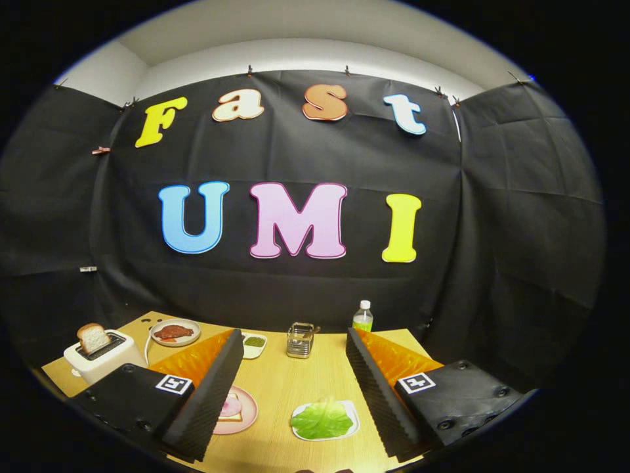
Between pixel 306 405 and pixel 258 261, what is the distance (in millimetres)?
594

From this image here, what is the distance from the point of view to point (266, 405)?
339 millimetres

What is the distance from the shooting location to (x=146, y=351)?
43.6cm

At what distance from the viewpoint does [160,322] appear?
632 mm

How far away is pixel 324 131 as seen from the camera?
786mm

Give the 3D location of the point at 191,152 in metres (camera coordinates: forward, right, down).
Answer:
(0.756, -0.523, -0.430)

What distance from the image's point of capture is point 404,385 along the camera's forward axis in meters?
0.060

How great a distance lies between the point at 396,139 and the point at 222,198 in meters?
0.785

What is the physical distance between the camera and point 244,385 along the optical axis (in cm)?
40.4

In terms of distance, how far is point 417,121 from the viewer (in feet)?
2.657

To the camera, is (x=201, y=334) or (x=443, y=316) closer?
(x=201, y=334)

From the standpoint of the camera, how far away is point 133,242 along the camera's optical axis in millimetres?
763

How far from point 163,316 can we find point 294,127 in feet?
3.661

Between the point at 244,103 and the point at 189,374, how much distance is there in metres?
1.065

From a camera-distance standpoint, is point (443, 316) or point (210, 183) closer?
point (210, 183)

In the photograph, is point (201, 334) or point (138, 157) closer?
point (201, 334)

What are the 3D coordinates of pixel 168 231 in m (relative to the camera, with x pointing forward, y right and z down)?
(0.764, -0.621, -0.031)

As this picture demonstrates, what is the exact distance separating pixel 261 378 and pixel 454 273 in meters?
0.917

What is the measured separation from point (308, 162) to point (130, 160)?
3.095ft

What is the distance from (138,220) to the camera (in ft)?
2.489

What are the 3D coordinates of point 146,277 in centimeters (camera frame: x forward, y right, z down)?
(77.2, -79.8, 21.6)
